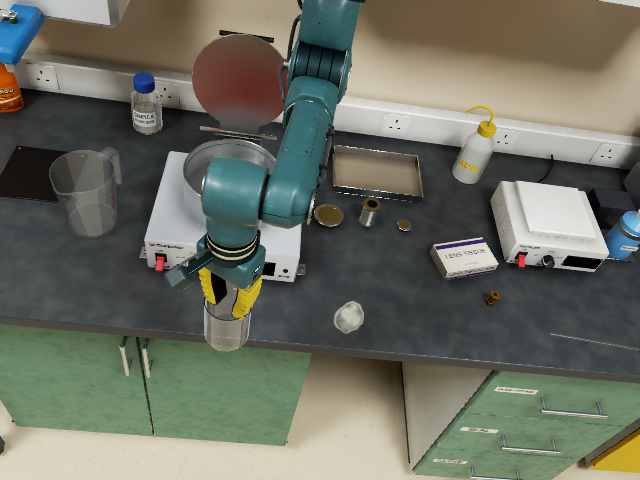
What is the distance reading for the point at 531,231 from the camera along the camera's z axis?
4.200ft

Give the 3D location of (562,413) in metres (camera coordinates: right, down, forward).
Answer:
(0.563, 0.403, 1.333)

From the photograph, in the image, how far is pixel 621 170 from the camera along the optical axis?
1626mm

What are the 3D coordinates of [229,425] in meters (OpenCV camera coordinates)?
(-0.262, 0.538, 1.664)

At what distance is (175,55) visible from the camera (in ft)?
4.671

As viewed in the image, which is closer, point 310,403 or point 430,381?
point 430,381

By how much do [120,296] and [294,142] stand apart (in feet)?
1.929

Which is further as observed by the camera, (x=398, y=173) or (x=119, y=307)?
(x=398, y=173)

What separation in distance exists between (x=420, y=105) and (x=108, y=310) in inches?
36.86

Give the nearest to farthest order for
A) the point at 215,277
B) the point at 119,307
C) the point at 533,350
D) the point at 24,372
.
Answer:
the point at 215,277 → the point at 119,307 → the point at 533,350 → the point at 24,372

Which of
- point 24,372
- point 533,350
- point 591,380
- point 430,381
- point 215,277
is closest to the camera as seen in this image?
point 215,277

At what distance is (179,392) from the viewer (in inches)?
59.27

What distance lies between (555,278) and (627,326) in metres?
0.178

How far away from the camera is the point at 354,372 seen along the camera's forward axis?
2051 mm

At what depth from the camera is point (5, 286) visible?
3.577ft

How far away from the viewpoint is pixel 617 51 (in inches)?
54.87

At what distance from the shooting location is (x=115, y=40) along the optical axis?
139.5 cm

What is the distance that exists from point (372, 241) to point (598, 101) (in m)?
0.739

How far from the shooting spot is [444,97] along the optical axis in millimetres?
1504

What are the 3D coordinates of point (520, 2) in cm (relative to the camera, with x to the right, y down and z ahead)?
(45.6, -54.0, 130.5)

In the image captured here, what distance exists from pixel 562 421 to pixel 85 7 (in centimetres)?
145.1

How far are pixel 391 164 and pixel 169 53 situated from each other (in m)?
0.621

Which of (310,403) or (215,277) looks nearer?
(215,277)
